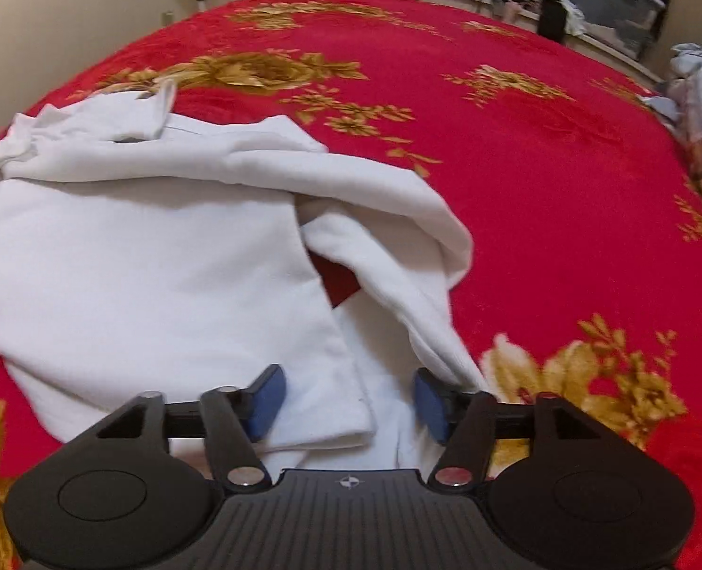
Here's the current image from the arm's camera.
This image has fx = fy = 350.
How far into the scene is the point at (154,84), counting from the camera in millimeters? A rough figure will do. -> 407
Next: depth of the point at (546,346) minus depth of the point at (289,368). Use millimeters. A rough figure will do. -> 48
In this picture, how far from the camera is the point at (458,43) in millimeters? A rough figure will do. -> 622
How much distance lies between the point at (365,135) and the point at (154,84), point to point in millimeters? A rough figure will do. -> 360
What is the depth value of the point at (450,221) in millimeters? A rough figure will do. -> 159
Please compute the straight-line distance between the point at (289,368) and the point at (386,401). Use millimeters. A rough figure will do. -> 44
